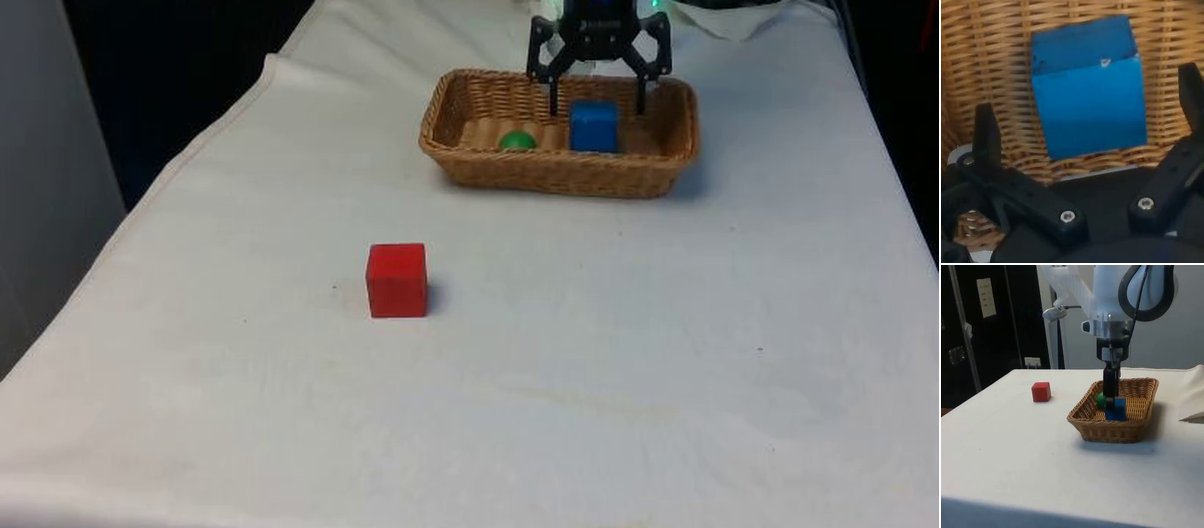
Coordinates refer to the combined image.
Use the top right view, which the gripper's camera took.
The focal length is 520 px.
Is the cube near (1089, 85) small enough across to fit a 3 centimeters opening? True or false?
false
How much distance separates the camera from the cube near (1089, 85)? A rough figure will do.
approx. 23 centimeters
